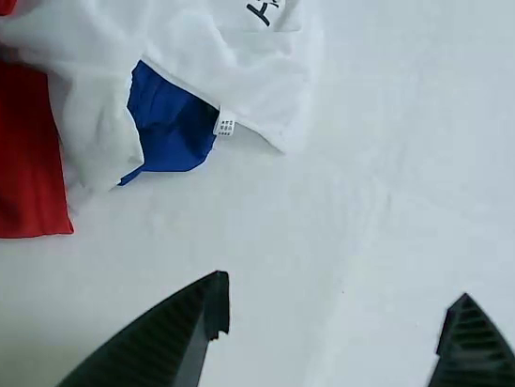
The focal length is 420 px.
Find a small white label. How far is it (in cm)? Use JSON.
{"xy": [227, 119], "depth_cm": 27.5}
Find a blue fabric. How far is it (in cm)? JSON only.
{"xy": [174, 121], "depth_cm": 25.9}
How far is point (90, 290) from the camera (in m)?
0.27
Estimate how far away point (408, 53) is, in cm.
29.2
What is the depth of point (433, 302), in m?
0.29
